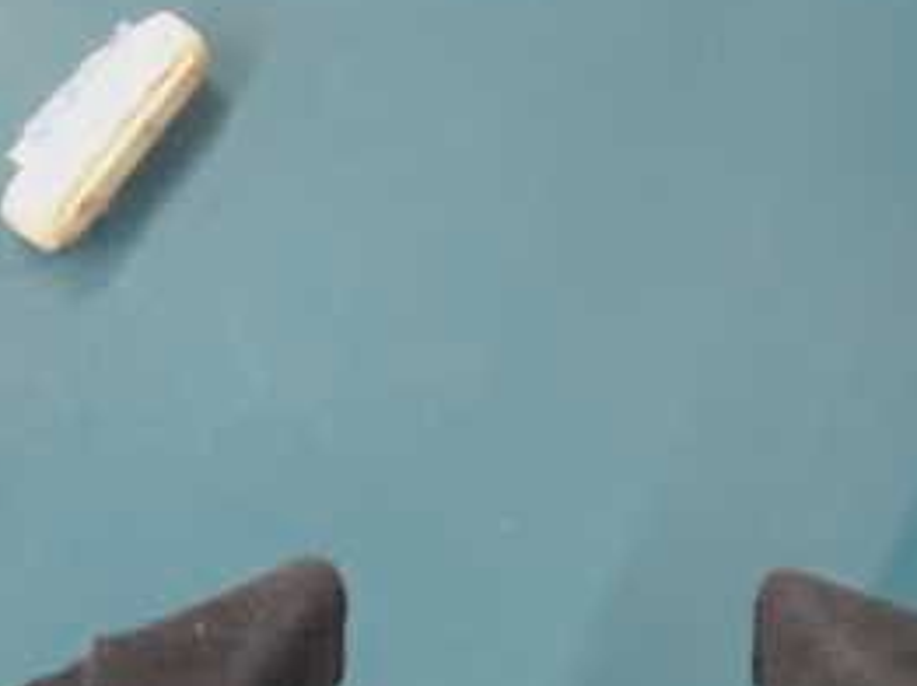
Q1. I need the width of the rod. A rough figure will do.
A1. 1 centimeter

